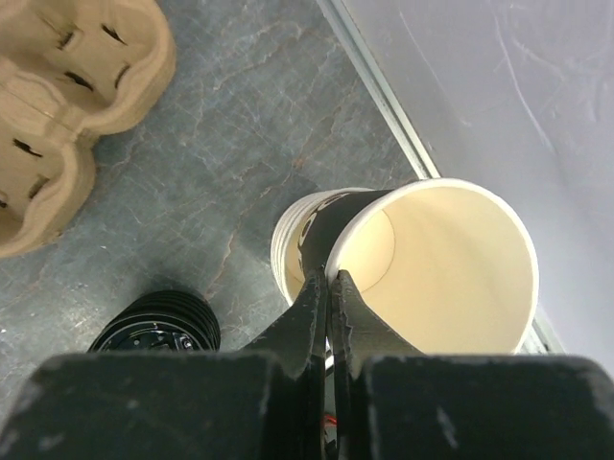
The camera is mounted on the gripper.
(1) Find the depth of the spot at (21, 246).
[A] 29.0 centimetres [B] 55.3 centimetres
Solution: A
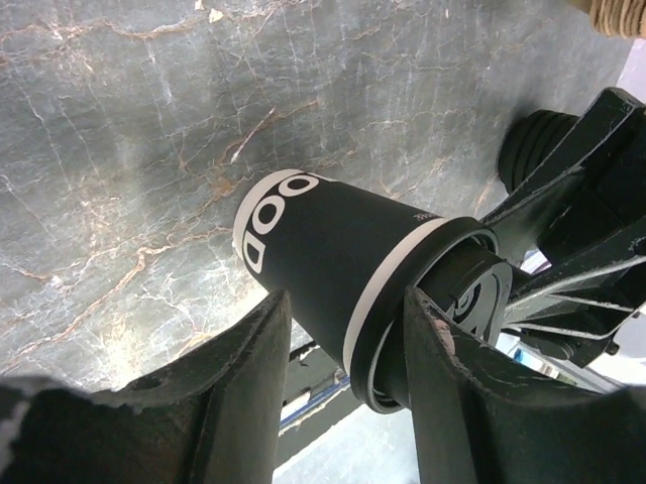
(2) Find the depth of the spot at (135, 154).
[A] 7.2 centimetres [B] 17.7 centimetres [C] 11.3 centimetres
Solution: B
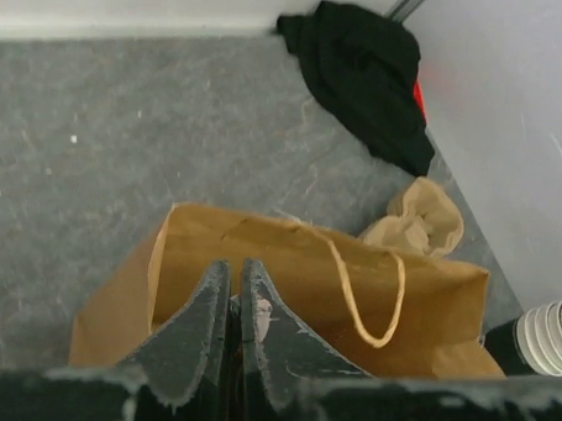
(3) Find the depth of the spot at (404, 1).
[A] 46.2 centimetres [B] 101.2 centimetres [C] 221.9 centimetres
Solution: B
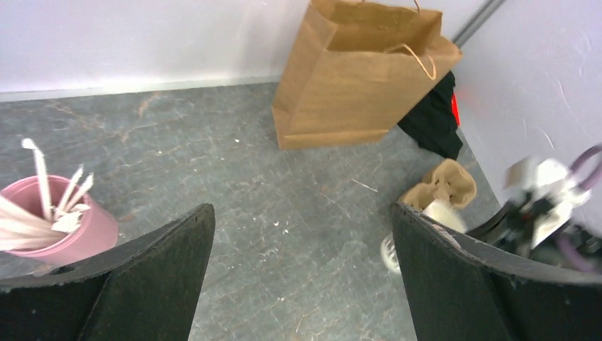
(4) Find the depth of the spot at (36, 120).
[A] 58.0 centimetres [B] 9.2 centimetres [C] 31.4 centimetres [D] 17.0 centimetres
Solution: A
